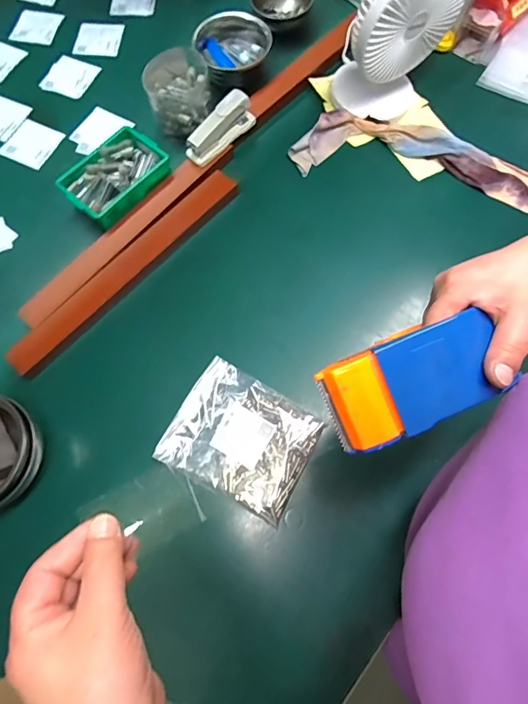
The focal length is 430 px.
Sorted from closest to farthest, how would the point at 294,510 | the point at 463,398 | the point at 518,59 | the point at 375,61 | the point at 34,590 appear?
the point at 34,590, the point at 463,398, the point at 294,510, the point at 375,61, the point at 518,59

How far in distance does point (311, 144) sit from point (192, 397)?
437 mm

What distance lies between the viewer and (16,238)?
646 millimetres

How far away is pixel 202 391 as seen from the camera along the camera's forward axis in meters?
0.551

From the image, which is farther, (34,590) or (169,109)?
(169,109)

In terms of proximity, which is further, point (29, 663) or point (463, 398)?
point (463, 398)

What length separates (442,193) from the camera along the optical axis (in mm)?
649

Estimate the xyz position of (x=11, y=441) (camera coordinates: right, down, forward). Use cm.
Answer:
(-29.2, 10.3, 50.3)

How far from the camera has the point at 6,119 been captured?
0.717m

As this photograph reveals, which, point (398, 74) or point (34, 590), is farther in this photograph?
point (398, 74)

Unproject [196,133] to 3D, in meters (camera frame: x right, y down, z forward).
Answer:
(-0.098, -0.320, 0.612)

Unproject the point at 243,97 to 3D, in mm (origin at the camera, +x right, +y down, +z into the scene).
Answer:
(-31, -379, 618)

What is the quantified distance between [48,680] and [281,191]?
2.042ft

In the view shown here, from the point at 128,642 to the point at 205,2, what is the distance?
40.02 inches

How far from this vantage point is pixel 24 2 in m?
0.817

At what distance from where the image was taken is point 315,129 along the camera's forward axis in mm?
653

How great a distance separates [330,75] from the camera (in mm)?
715

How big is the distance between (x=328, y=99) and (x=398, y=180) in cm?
18.5

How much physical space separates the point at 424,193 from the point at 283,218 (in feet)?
0.738

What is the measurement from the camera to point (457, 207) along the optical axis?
2.119 ft

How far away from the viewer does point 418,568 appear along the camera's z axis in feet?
0.864

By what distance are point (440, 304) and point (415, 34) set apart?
0.510 metres

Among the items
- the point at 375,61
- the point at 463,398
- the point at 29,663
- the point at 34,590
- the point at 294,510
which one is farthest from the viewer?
the point at 375,61
